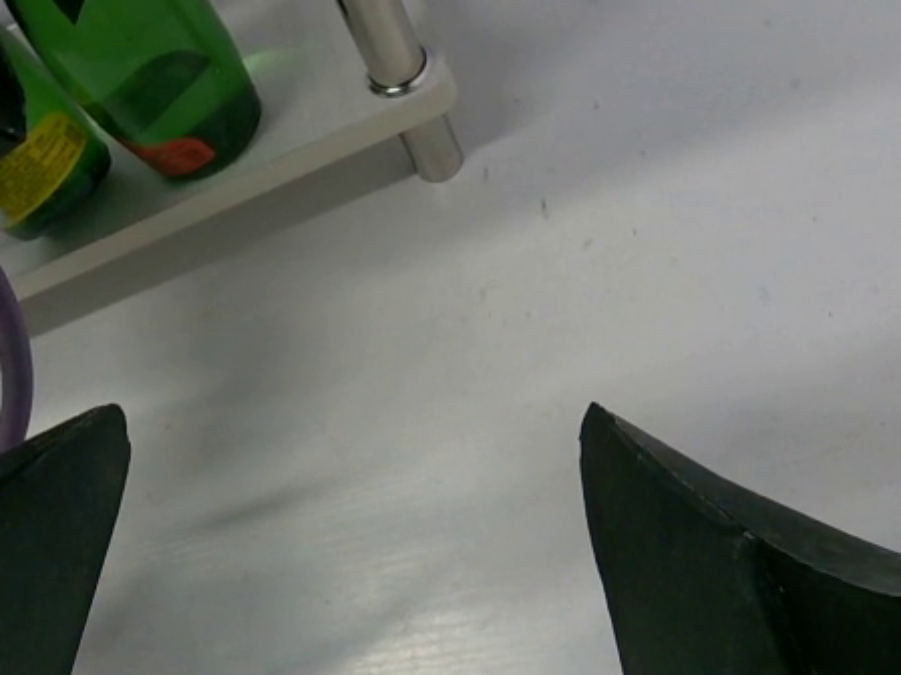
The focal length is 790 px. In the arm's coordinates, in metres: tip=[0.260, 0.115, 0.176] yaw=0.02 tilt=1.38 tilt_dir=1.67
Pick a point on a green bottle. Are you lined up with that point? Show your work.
Green bottle: at (123, 25)
Where the gripper would land if lowered straight down: (537, 586)
Error right in the picture ≈ -0.101 m
Error up in the picture ≈ 0.175 m
Picture right, in the arm's axes = (cos(yaw), sin(yaw)) = (cos(0.02), sin(0.02)) = (1.000, 0.020)
Picture up, in the arm's axes = (-sin(yaw), cos(yaw)) = (-0.020, 1.000)
Move = error right × picture right + error up × picture up = -0.101 × (1.000, 0.020) + 0.175 × (-0.020, 1.000) = (-0.105, 0.173) m
Goal = tip + move = (0.260, 0.115) + (-0.105, 0.173) = (0.155, 0.288) m
Length of the move = √((-0.105)² + 0.173²) = 0.202 m
Lined up (within 0.02 m)? 0.202 ≥ 0.02, so no
